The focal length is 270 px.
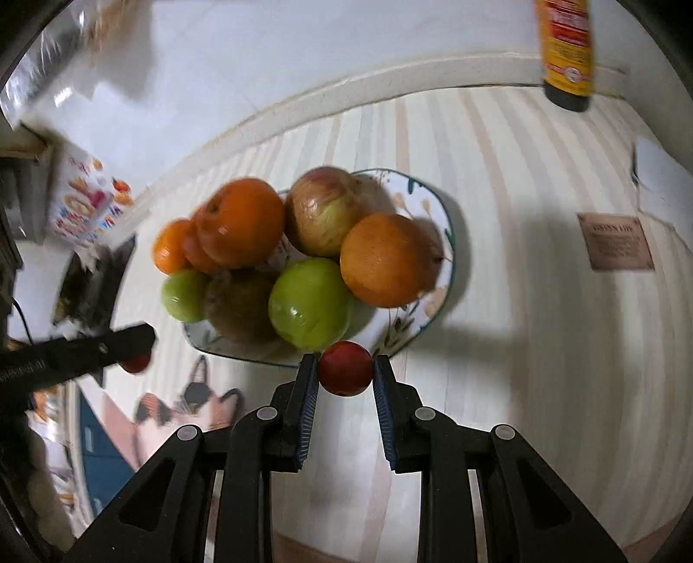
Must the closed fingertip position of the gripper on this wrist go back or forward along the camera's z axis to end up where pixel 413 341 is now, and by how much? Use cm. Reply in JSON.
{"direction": "forward", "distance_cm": 4.3}

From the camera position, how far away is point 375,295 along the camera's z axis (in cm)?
14.3

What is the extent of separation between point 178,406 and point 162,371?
6.6cm

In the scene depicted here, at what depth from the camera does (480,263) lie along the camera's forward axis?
168mm

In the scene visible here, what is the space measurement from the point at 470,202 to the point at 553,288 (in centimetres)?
9.2

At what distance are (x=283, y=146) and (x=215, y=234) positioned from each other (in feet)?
0.815

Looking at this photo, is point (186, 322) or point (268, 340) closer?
point (268, 340)

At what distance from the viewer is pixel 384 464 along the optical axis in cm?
15.2

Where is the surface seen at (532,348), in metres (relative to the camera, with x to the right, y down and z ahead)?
(0.118, 0.034, 0.136)

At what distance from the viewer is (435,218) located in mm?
167

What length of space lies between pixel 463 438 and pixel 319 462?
144 millimetres

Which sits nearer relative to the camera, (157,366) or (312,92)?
(312,92)

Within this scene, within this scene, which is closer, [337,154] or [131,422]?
[337,154]

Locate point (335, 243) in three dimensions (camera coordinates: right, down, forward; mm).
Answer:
(-6, -33, 167)

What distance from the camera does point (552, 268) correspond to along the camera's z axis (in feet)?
0.471

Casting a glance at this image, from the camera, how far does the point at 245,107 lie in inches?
12.03

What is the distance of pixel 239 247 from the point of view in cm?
15.1

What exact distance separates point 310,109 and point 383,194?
0.710ft

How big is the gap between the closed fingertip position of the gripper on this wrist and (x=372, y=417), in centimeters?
6.2

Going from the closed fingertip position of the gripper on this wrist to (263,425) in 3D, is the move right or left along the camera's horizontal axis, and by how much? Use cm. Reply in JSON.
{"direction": "left", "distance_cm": 2.5}

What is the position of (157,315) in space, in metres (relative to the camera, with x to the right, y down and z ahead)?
(-0.290, 0.031, 0.339)

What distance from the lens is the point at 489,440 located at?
0.202ft

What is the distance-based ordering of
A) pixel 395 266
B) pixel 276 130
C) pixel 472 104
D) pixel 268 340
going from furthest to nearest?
1. pixel 276 130
2. pixel 472 104
3. pixel 268 340
4. pixel 395 266

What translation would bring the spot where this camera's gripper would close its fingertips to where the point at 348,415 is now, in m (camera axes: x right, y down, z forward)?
(0.001, 0.048, 0.045)

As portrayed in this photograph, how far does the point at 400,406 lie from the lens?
80mm

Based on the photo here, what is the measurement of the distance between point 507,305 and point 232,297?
0.603 ft

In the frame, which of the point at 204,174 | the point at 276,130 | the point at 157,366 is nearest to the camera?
the point at 157,366
